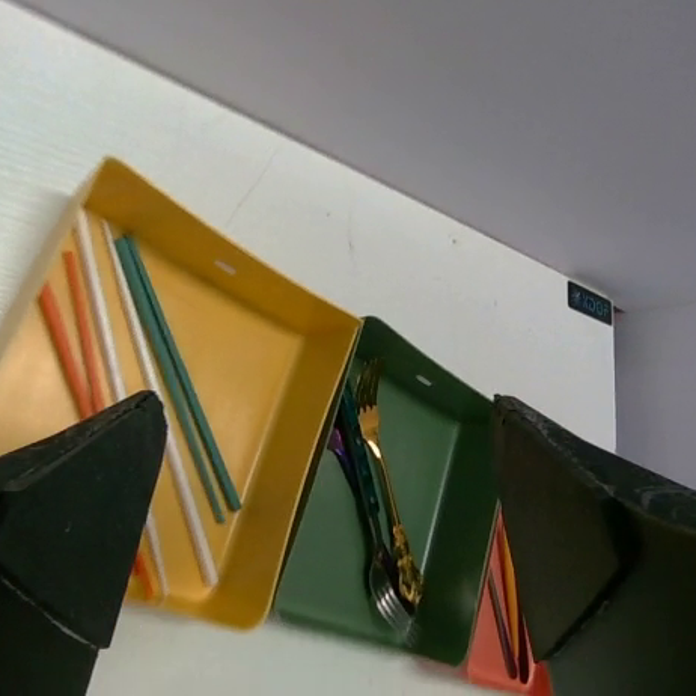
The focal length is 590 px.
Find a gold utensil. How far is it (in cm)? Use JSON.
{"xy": [409, 576], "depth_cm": 47.2}
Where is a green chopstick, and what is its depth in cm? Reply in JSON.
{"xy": [143, 311], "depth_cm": 35.9}
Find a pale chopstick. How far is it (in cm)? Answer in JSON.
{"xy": [198, 534], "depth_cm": 36.4}
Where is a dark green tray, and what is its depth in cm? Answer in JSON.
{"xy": [436, 425], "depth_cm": 51.9}
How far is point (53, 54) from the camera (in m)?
0.34
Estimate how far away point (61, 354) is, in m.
0.33
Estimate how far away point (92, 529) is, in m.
0.11
